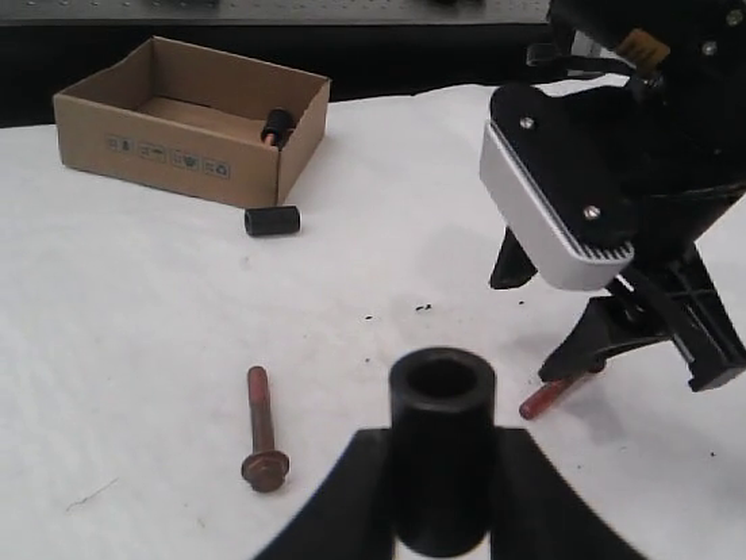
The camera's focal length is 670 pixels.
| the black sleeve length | 3.5 centimeters |
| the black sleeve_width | 1.7 centimeters |
